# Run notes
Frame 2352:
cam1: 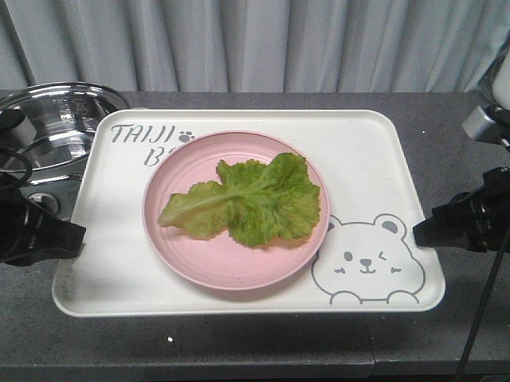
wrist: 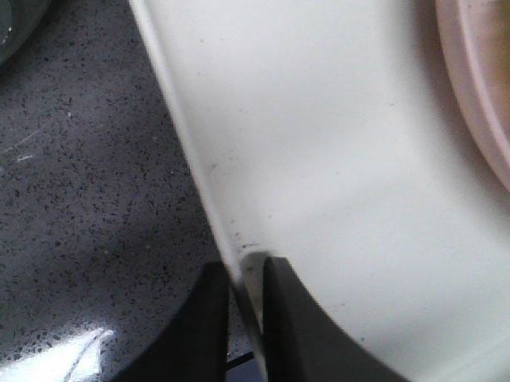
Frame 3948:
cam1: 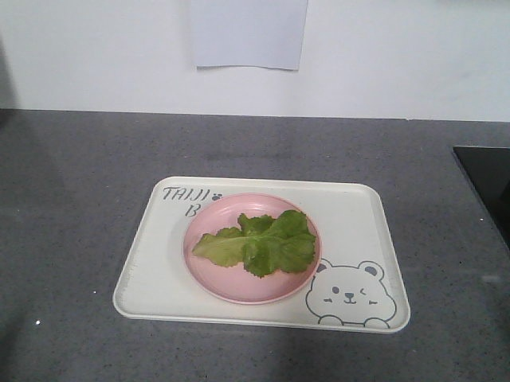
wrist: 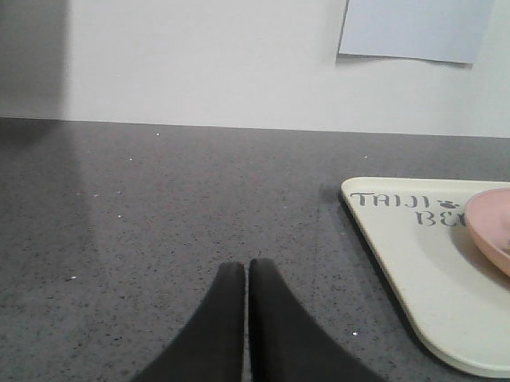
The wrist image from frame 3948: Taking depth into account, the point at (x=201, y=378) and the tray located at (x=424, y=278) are 29.9 cm apart.
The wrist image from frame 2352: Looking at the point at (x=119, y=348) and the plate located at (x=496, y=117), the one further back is the point at (x=119, y=348).
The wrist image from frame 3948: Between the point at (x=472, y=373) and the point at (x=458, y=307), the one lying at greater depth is the point at (x=458, y=307).
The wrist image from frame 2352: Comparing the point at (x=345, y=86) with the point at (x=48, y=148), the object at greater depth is the point at (x=48, y=148).
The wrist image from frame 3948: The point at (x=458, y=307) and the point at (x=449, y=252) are 7.6 cm apart.
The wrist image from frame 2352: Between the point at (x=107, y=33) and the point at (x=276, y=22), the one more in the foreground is the point at (x=276, y=22).
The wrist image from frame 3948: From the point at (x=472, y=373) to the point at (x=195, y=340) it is 22.6 cm.
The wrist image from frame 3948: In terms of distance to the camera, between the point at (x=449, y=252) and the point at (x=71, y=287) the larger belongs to the point at (x=449, y=252).
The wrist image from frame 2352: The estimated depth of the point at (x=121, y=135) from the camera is 25.7 cm.
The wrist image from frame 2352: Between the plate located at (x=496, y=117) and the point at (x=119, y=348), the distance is 21.4 cm.
